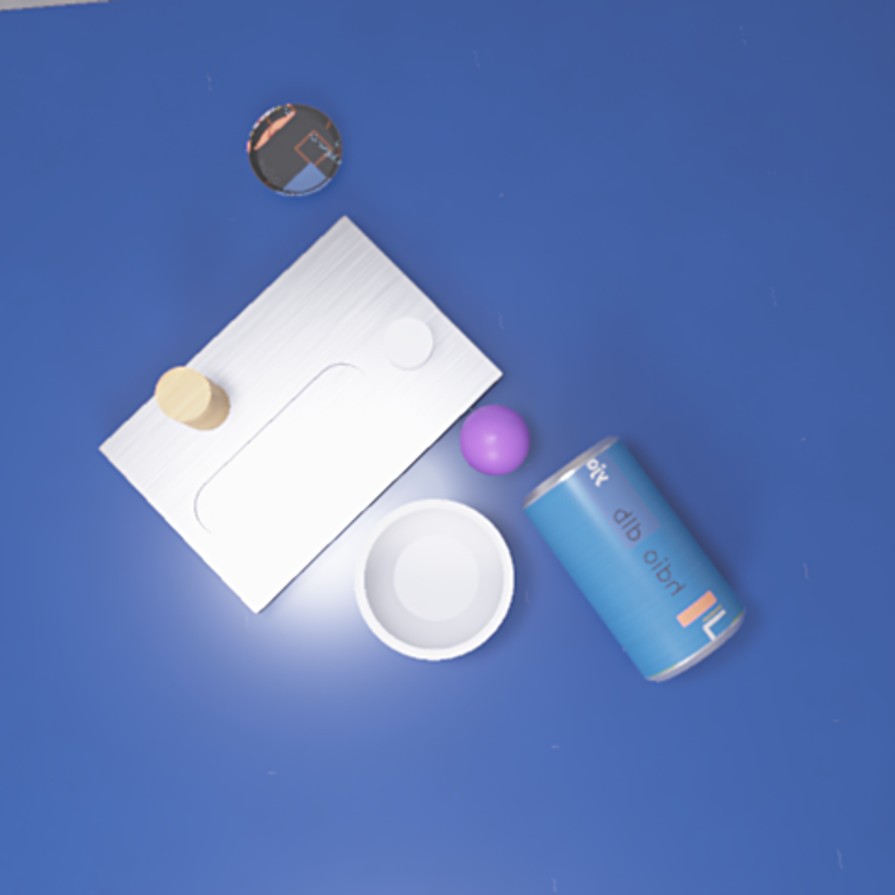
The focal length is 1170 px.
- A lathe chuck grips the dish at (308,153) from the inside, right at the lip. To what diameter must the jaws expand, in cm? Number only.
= 5
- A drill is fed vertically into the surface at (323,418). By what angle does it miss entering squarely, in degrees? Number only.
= 0
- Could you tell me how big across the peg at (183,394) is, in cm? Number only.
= 3
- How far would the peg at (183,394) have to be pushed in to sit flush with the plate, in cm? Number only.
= 5
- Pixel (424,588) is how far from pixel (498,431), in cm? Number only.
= 10
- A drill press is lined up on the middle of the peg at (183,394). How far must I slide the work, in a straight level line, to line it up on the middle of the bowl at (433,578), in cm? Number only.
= 16
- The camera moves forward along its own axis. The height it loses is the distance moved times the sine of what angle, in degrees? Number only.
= 84
